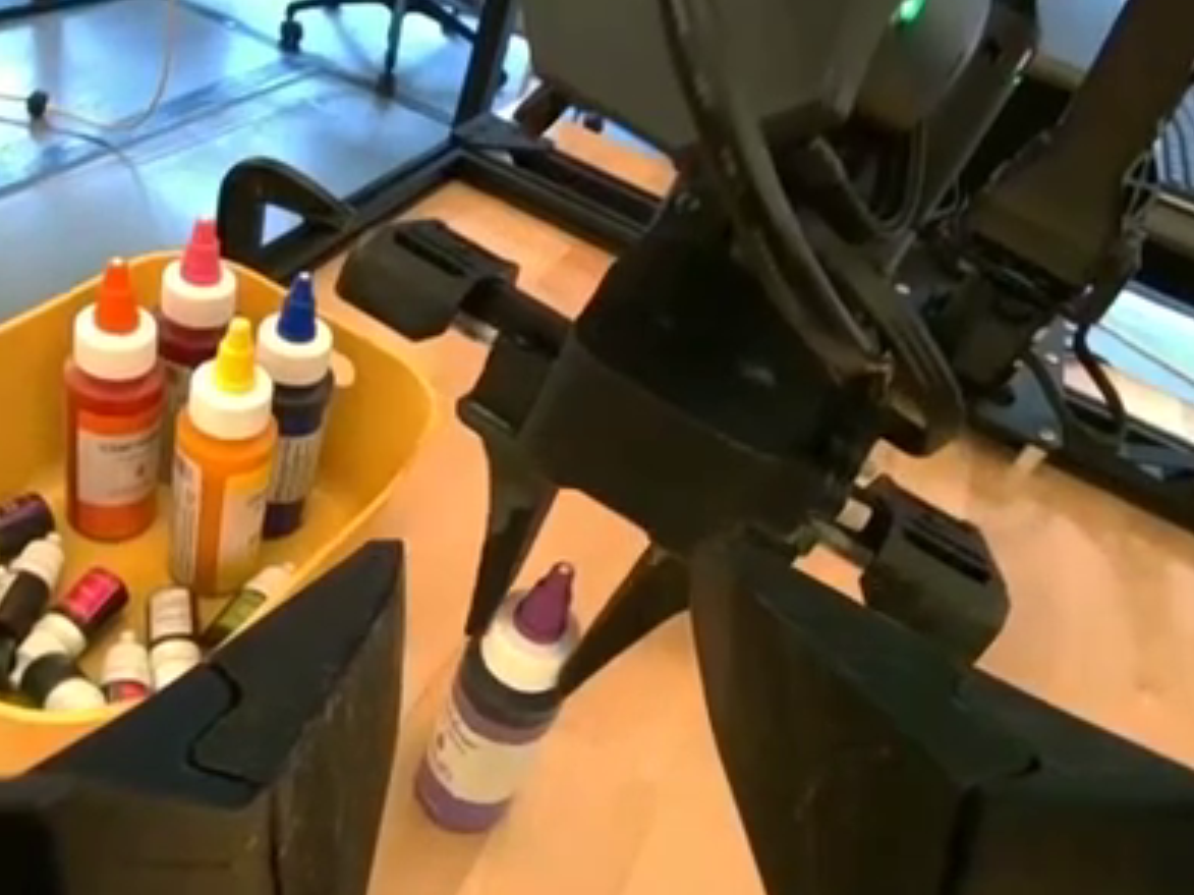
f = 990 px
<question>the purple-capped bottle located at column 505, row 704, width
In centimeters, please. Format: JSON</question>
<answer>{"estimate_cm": 3.1}</answer>
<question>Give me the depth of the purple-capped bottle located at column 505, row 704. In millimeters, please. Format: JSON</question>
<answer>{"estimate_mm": 292}</answer>
